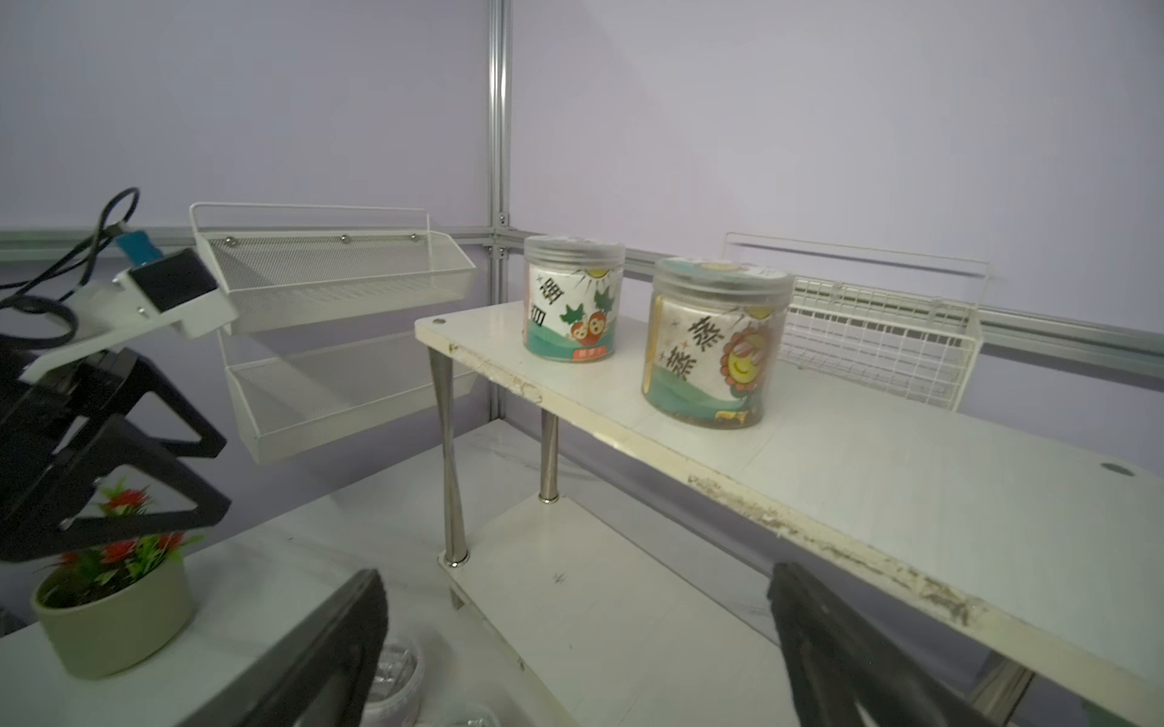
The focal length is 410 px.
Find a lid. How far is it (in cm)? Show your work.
Pixel: (547, 248)
Opposite edges: (524, 247), (624, 254)
Apparent size = √((624 - 524)² + (254 - 247)²) = 100 px
Actual size ≈ 7.9 cm
Depth = focal length × actual size / apparent size = 410 × 7.9 / 100 = 32.4 cm
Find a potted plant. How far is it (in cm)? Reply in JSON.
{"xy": [115, 601], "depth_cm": 40.1}
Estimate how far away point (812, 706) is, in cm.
7.9
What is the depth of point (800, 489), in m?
0.201
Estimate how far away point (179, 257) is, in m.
0.242
